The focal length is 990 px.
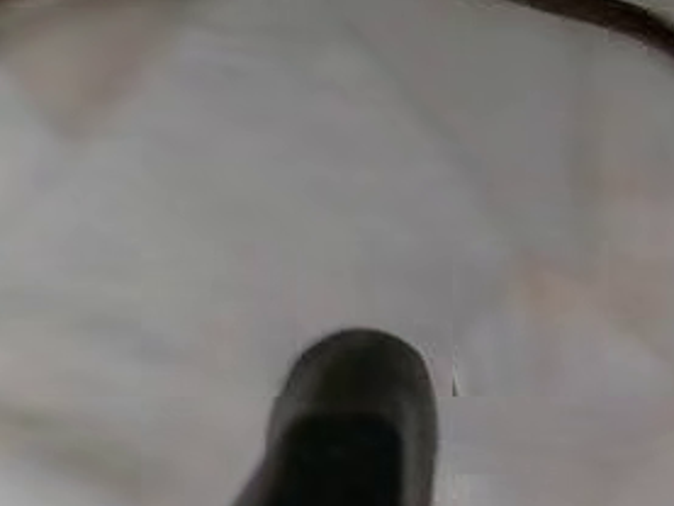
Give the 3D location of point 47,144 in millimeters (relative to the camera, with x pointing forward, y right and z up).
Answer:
(795, -218, 80)

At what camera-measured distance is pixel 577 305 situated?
0.691m

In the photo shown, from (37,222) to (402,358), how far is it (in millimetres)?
721

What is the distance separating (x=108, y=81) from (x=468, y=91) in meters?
0.279

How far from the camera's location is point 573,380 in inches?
26.11

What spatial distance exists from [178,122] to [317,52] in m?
0.120

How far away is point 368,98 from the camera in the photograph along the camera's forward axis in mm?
775

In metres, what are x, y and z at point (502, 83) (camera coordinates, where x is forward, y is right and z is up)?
(0.766, 0.129, 0.129)

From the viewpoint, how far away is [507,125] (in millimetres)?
754

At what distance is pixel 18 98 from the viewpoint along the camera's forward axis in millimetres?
811

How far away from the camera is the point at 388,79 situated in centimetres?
77.9

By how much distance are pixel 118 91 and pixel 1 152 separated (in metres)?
0.100

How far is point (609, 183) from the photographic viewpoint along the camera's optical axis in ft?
2.394

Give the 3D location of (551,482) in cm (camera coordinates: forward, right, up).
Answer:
(63.2, 14.2, -15.2)

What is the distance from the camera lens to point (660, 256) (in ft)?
2.316

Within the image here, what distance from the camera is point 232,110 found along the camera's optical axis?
78.6 cm
